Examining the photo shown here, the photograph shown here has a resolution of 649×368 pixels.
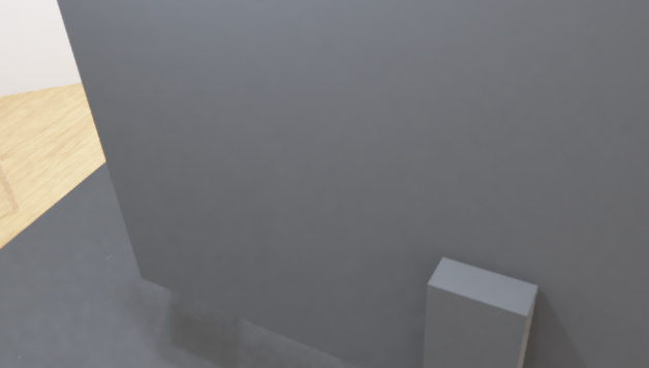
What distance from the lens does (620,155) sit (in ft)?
0.90

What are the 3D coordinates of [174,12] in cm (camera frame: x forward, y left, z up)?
(36.3, 9.1, 10.3)

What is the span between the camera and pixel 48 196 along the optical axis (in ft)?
7.77

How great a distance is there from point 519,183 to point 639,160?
0.186ft

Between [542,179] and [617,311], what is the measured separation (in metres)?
0.09

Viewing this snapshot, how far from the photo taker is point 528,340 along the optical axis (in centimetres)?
36.3

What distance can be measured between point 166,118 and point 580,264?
277 millimetres

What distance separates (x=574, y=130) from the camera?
280 mm

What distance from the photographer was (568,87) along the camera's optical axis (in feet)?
0.89

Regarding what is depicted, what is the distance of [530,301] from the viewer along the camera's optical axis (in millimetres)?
327

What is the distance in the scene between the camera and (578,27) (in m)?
0.26

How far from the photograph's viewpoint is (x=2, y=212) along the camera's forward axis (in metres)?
2.30

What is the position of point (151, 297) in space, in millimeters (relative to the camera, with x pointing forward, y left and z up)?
(741, 212, -138)

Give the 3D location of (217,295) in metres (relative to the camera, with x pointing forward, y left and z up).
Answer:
(0.508, 0.090, -0.093)

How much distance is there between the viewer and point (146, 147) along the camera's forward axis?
448mm
